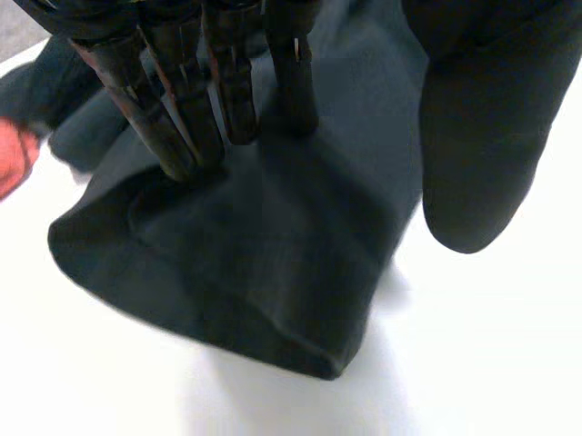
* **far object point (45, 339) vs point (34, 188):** point (34, 188)
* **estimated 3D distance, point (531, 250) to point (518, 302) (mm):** 31
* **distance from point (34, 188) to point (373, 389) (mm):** 291
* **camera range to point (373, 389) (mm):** 169
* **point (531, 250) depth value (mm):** 189
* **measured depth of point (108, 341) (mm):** 202
